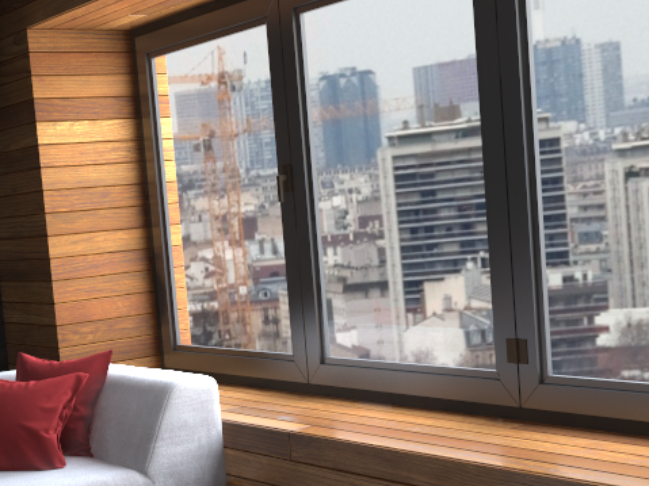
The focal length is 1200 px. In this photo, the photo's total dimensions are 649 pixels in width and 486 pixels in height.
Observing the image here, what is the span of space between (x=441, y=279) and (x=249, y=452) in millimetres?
791

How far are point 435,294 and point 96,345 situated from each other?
5.48ft

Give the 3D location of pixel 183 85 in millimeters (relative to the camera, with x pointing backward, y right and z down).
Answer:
(-4656, -545, -604)

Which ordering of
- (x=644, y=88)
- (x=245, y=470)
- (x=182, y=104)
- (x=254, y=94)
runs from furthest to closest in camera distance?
(x=182, y=104) > (x=254, y=94) > (x=245, y=470) > (x=644, y=88)

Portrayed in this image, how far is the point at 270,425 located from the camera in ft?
11.9

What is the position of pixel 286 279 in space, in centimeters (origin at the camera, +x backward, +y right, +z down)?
(-424, -13, 13)

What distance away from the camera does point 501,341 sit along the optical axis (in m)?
3.46

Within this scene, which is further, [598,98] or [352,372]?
[352,372]

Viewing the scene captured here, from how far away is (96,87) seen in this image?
4797 mm

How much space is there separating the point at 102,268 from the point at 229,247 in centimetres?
61

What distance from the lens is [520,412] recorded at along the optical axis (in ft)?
11.3

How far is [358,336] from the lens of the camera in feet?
13.0

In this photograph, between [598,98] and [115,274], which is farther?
[115,274]

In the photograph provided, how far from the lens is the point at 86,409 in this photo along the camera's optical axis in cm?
389

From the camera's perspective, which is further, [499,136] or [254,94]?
[254,94]

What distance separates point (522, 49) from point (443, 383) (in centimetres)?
101

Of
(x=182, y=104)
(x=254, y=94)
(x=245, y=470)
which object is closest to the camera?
(x=245, y=470)

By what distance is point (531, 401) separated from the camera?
3.39 m

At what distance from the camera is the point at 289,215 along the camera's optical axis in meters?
4.17

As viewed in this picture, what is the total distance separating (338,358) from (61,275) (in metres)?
1.27

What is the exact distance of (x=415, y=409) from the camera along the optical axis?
3733 millimetres

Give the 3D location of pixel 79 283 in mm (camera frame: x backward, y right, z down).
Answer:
(-4718, -974, 159)

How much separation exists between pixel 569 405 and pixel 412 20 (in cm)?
123
